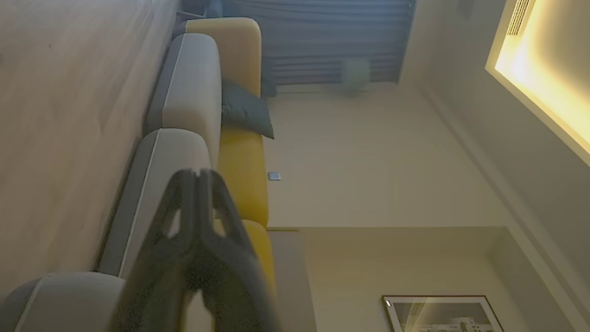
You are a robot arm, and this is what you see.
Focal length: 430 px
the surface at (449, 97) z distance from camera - 436 centimetres
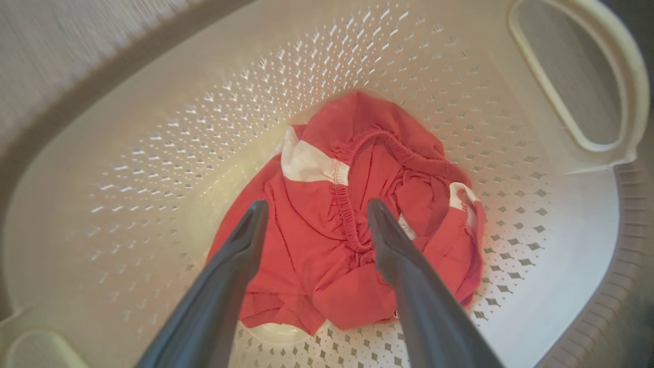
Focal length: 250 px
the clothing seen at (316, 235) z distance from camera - 23 centimetres
